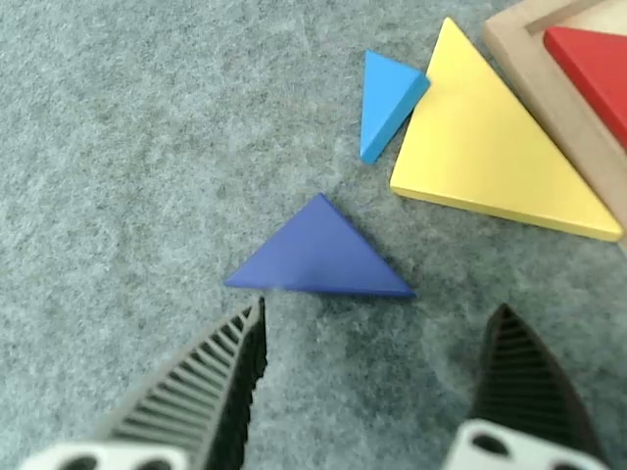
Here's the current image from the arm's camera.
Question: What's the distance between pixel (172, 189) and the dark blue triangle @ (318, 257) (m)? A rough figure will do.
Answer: 0.08

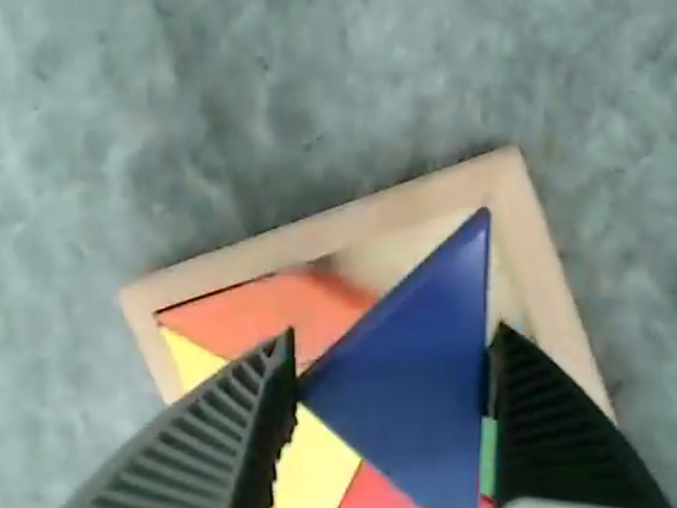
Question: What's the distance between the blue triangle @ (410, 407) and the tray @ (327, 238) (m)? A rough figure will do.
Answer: 0.06

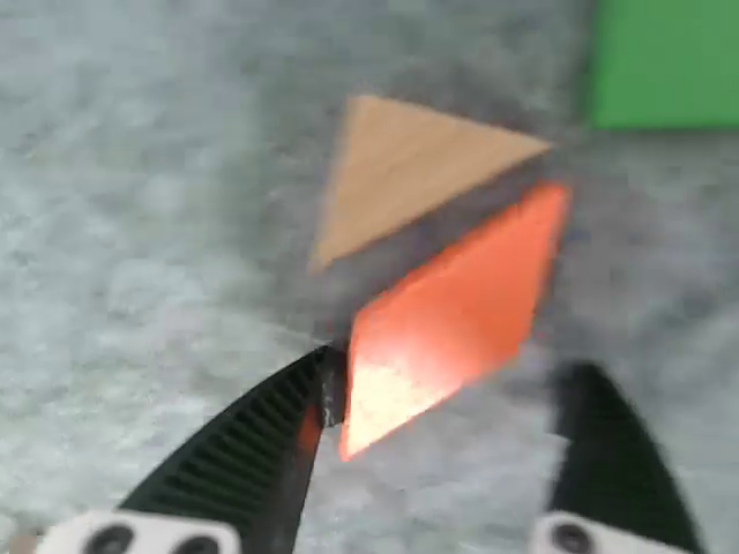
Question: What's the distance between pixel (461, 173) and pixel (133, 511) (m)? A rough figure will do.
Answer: 0.08

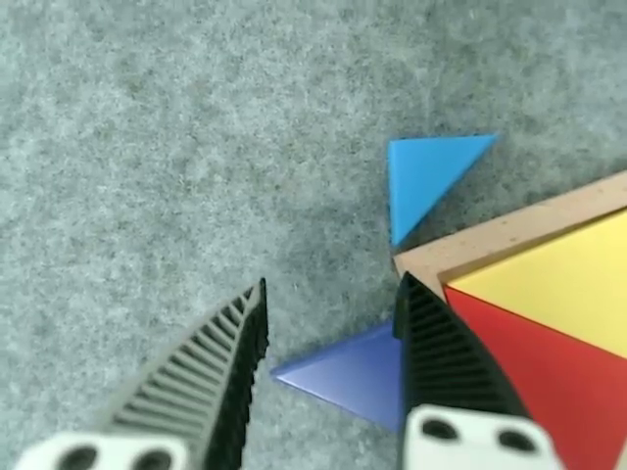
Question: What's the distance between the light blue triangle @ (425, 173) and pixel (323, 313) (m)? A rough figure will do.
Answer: 0.06

